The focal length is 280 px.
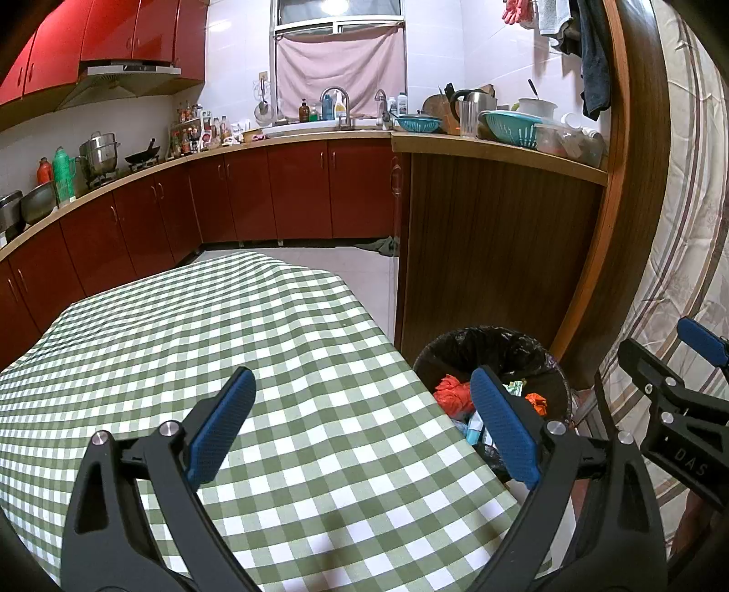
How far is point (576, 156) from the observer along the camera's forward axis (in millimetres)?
486

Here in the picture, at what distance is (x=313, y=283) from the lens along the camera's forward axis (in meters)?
0.390

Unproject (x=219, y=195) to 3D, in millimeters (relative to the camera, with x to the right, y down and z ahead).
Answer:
(-1002, -688, 1677)

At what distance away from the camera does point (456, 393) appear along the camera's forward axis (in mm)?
326

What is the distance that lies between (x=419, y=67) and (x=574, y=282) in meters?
1.952

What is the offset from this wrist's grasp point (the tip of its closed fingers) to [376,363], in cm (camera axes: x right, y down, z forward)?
(1.1, 3.1, 13.3)

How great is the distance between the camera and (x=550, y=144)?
519 millimetres

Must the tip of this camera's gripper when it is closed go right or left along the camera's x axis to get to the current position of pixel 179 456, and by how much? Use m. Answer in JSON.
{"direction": "left", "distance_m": 0.053}

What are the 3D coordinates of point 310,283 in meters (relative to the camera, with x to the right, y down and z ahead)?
(-0.076, -0.016, 0.389)

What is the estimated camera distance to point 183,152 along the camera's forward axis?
1681 mm

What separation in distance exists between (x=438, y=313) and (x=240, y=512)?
71.6 cm

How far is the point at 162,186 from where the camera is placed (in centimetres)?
133.6

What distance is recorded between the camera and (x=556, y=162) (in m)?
0.483

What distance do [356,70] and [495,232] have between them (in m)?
1.957

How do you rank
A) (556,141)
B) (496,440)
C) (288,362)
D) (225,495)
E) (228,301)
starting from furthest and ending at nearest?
(556,141), (228,301), (288,362), (225,495), (496,440)

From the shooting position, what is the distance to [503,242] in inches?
25.18

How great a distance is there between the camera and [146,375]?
241 mm

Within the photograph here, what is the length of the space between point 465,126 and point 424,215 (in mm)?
507

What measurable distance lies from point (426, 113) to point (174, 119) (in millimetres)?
2121

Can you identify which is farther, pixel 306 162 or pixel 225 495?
pixel 306 162

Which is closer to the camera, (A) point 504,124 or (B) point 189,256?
(A) point 504,124

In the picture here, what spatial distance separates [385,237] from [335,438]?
1.733 m

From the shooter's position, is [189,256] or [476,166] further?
[189,256]

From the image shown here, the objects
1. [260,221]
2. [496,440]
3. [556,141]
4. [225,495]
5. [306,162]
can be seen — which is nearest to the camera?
[496,440]

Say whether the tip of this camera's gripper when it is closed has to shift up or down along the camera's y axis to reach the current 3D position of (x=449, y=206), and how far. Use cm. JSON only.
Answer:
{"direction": "up", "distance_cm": 23.8}

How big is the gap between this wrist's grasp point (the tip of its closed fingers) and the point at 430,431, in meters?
0.115

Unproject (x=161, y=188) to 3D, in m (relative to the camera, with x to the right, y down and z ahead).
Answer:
(-1.272, -0.663, 1.331)
